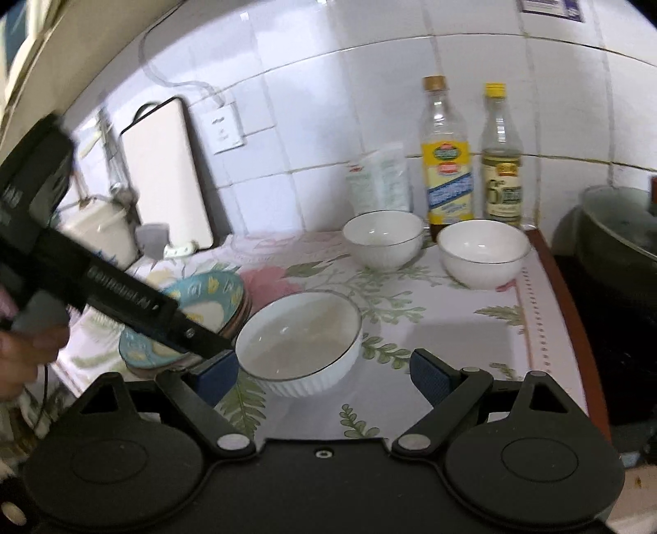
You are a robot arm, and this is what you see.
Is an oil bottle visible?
Yes
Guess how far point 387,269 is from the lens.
40.6 cm
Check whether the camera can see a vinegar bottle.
Yes
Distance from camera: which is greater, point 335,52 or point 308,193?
Point 308,193
